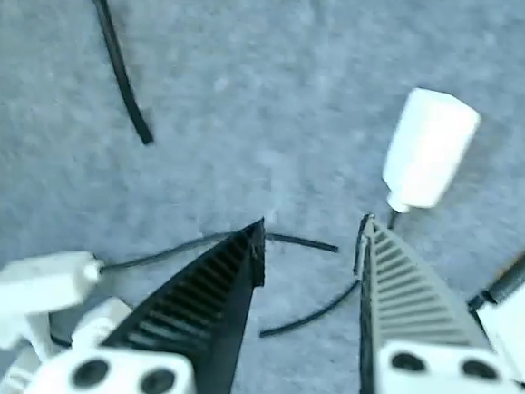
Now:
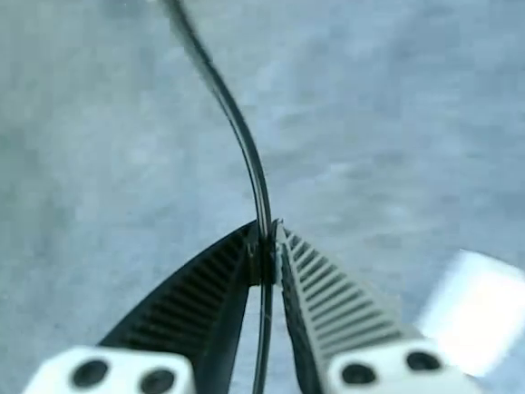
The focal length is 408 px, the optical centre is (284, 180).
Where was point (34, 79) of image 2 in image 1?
out of view
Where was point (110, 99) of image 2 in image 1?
out of view
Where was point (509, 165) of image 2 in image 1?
out of view
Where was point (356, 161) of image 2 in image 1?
out of view
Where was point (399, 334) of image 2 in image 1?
on the gripper
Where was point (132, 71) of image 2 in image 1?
out of view
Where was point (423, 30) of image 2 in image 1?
out of view
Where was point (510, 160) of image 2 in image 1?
out of view
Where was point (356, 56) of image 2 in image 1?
out of view
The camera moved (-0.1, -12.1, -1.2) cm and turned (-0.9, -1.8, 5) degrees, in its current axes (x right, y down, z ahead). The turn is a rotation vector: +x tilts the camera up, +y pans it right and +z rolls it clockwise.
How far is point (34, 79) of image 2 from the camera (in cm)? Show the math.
In image 1: out of view, so can't triangulate
Estimated depth ≈ 14.0 cm
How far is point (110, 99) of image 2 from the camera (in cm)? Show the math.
In image 1: out of view, so can't triangulate
Estimated depth ≈ 14.3 cm
